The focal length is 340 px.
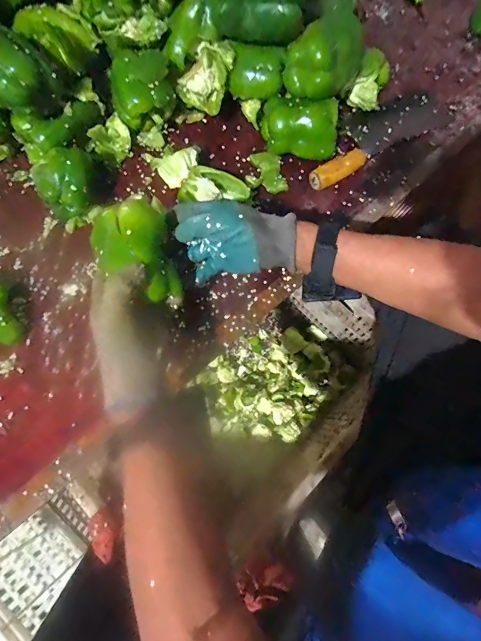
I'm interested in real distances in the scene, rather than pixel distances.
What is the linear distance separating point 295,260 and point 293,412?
0.41 m

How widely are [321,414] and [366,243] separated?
0.43 m

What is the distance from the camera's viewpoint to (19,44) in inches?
15.59

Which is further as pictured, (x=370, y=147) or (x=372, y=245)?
(x=370, y=147)

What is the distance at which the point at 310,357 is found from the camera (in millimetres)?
764

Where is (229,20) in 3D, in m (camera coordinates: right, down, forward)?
(-0.013, -0.379, 0.433)

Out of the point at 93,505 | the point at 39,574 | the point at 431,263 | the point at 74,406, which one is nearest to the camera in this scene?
the point at 431,263

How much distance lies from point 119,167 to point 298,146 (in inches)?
10.39

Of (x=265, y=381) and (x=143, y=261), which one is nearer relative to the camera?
(x=143, y=261)

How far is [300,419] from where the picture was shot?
0.68m

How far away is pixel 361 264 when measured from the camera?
0.34m

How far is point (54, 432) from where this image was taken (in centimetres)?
42.3

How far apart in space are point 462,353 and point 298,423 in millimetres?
371

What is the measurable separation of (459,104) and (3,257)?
71.9 cm

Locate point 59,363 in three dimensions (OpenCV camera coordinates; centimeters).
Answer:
(-23.5, 5.5, 44.6)

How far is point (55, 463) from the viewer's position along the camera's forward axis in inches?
16.31

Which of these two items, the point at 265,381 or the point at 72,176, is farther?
the point at 265,381

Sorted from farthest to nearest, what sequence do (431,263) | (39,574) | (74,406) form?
(39,574) > (74,406) > (431,263)

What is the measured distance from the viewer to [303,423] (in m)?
0.67

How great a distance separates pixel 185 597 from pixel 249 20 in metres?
0.60

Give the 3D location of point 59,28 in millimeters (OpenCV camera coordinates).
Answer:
(-234, -378, 444)

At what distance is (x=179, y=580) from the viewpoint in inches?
10.24

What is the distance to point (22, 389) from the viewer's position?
43.8 centimetres
